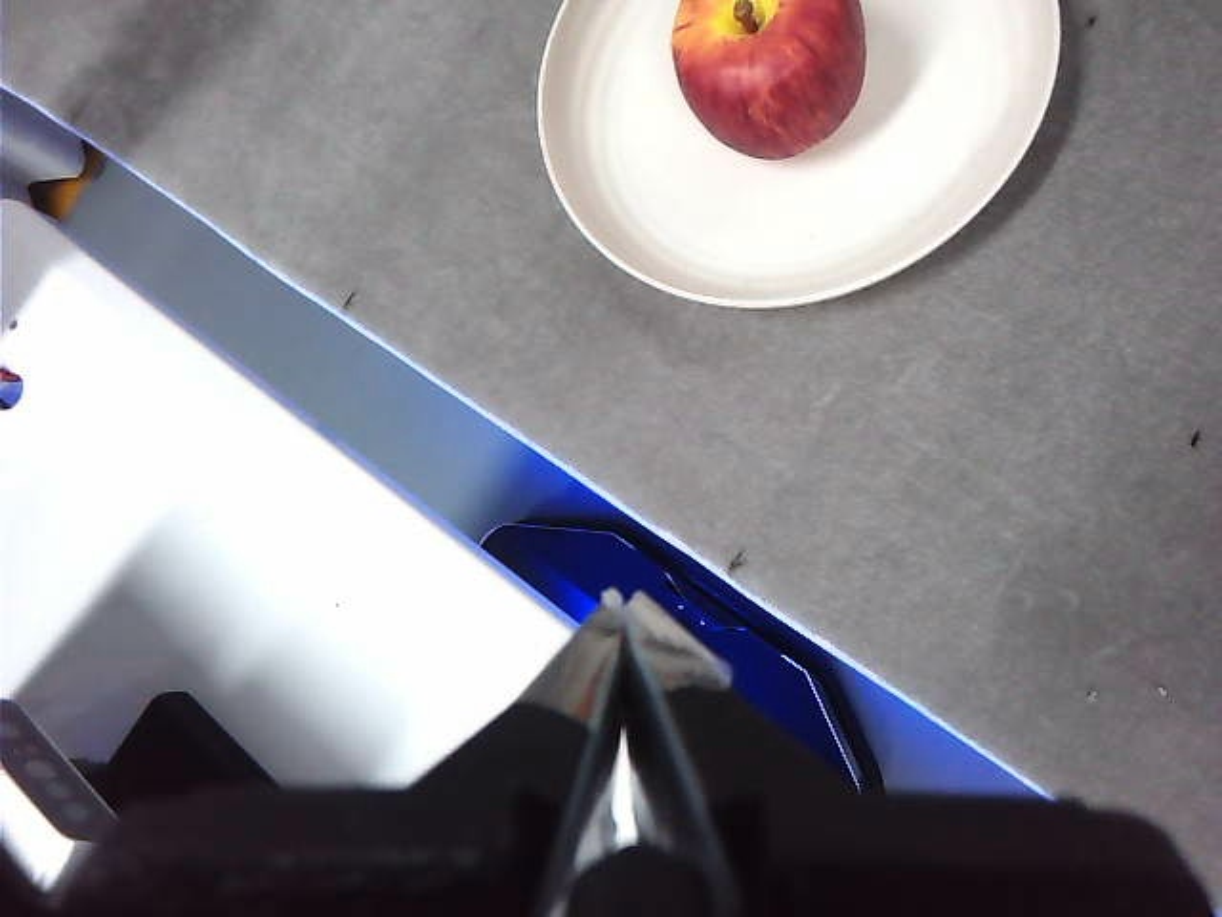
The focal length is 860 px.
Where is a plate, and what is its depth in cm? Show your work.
Pixel: (722, 228)
Opposite edges: (543, 153), (1022, 153)
Span in the image = 1022 − 543 = 479 px
Actual span ≈ 18.7 cm
Distance from the camera = focal length × actual span ÷ span in the image = 860 × 18.7 ÷ 479 = 33.6 cm
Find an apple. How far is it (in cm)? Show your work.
Pixel: (770, 71)
Opposite edges: (678, 79), (862, 79)
Span in the image = 862 − 678 = 184 px
Actual span ≈ 6.6 cm
Distance from the camera = focal length × actual span ÷ span in the image = 860 × 6.6 ÷ 184 = 30.8 cm
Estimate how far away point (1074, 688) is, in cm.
29.2
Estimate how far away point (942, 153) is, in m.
0.334
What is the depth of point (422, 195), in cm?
40.3
